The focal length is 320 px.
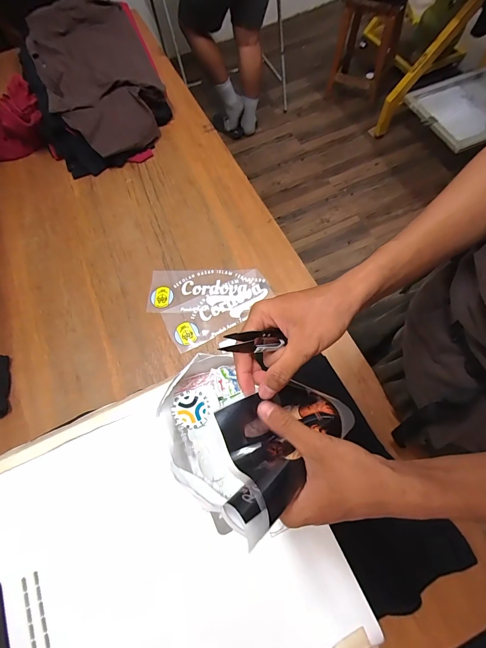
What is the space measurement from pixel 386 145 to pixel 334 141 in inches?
12.39

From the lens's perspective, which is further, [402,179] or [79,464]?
[402,179]

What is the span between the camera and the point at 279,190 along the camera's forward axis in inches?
72.56

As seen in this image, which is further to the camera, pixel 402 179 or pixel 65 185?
pixel 402 179

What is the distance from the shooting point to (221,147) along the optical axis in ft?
3.01

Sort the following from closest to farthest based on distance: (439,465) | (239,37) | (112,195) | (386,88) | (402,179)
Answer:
1. (439,465)
2. (112,195)
3. (239,37)
4. (402,179)
5. (386,88)

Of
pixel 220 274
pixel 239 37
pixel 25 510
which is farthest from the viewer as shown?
pixel 239 37

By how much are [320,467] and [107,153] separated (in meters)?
0.94

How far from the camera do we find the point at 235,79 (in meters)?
1.96

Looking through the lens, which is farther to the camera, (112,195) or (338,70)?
(338,70)

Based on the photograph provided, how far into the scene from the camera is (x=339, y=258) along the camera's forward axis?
168.4cm

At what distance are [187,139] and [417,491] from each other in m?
1.02

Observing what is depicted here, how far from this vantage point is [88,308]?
744 millimetres

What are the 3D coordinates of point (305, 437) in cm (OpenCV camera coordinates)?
(5.2, 9.5, 27.0)

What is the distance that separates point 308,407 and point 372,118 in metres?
2.34

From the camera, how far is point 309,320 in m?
0.29

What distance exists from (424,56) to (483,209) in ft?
6.48

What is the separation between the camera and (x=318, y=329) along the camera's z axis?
0.924ft

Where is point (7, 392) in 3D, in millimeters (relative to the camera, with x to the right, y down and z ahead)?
(-497, 145, 677)

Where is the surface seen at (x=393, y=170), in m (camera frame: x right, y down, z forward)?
(0.881, -0.898, 1.883)

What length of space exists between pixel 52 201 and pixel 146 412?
0.70 metres

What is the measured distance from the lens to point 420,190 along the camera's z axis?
1803 mm

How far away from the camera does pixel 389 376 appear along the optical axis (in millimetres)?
571
